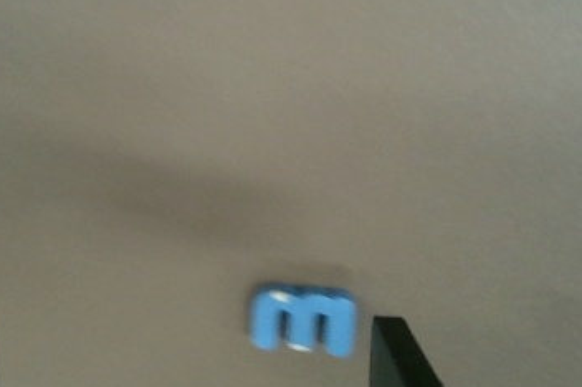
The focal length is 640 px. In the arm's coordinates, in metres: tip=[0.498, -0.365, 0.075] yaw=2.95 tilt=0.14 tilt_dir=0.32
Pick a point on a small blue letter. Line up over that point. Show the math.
Small blue letter: pixel (285, 308)
Going straight down, the gripper lands at: (220, 240)
Gap right in the picture ≈ 0.024 m
Gap up in the picture ≈ -0.024 m
Picture right, in the arm's axes = (cos(yaw), sin(yaw)) = (cos(2.95), sin(2.95)) = (-0.982, 0.190)
Picture up, in the arm's axes = (-sin(yaw), cos(yaw)) = (-0.190, -0.982)
Move = gap right × picture right + gap up × picture up = 0.024 × (-0.982, 0.190) + (-0.024) × (-0.190, -0.982) = (-0.019, 0.028) m
New position = tip + move = (0.498, -0.365) + (-0.019, 0.028) = (0.479, -0.337) m
Length of the move = √((-0.019)² + 0.028²) = 0.034 m
Lined up before moving (within 0.02 m)? 0.034 ≥ 0.02, so no
